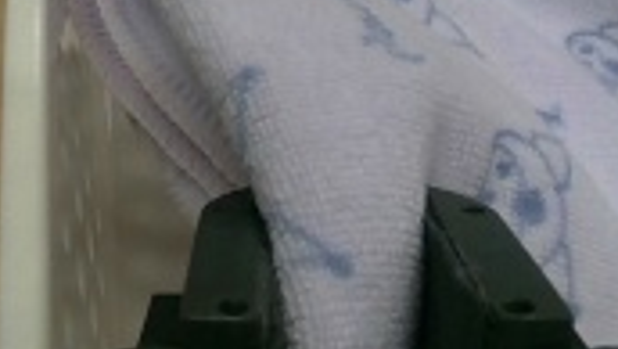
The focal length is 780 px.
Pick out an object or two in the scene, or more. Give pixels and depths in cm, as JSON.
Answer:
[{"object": "basket wall", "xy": [26, 138], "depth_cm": 10.2}]

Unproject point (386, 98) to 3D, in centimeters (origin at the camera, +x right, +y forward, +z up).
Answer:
(1.0, 10.2, 1.0)

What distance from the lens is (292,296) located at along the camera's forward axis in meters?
0.09

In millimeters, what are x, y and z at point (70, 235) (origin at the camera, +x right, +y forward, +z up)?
(-30, 95, -8)

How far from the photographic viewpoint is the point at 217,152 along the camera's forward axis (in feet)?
0.36

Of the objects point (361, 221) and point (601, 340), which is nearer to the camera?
point (361, 221)

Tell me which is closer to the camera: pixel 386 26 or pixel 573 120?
pixel 386 26

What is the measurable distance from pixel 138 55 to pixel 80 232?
2.8 centimetres

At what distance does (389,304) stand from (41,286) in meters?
0.04

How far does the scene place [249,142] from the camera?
93 millimetres

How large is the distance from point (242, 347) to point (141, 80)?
0.05m

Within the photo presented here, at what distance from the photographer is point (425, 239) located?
0.10 metres

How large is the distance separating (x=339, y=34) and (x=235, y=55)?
19 millimetres

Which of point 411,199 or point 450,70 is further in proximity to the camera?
point 450,70

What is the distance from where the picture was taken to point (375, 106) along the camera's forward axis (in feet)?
0.33

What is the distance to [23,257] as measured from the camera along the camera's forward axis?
0.303 feet

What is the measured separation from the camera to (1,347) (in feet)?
0.28

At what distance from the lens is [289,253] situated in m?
0.09
